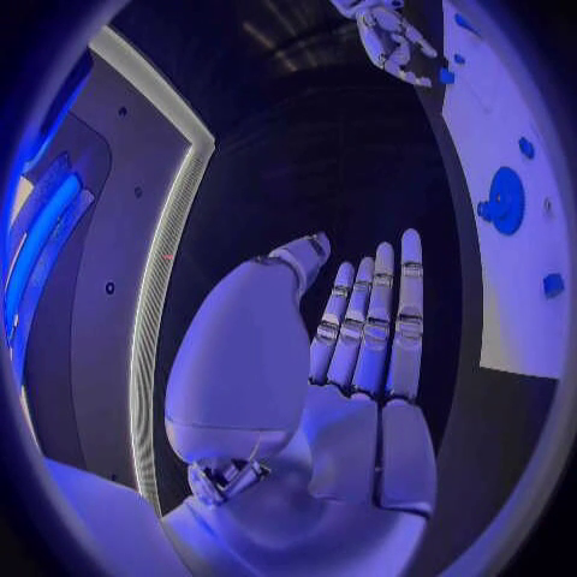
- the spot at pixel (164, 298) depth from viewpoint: 958 mm
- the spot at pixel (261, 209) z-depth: 779 mm
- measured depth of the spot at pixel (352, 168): 630 mm
